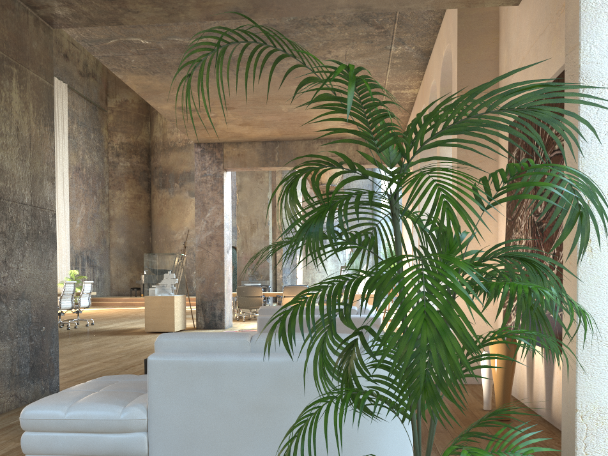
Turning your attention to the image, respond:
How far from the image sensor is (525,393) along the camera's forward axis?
436cm

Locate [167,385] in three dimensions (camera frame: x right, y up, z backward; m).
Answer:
(-0.70, -0.80, -2.79)

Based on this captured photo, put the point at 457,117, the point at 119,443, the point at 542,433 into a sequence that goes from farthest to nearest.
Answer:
the point at 542,433, the point at 119,443, the point at 457,117

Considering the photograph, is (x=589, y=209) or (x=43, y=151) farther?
(x=43, y=151)

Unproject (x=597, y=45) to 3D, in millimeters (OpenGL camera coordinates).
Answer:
(1268, 779, -2548)

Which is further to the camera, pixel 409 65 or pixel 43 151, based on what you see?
pixel 409 65

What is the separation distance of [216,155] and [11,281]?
304 inches

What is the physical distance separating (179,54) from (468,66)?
368cm

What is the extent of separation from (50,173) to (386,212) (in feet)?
133

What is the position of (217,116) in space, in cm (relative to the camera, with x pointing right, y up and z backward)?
(-150, 191, -1002)

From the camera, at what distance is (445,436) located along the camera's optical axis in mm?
3452

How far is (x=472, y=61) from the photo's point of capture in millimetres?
5533

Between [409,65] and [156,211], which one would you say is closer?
[409,65]

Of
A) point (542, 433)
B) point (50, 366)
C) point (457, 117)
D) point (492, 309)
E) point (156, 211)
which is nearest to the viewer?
point (457, 117)

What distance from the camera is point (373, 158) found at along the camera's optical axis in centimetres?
191

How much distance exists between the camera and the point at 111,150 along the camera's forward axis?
26500 millimetres

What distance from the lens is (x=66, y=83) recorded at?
73.9 ft

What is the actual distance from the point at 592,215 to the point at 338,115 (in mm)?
8289

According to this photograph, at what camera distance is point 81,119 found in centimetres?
2400

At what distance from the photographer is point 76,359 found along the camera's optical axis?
7.11m

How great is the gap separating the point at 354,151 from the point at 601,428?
31.2ft

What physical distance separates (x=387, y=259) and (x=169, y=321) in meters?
9.61

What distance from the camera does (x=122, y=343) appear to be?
887 cm
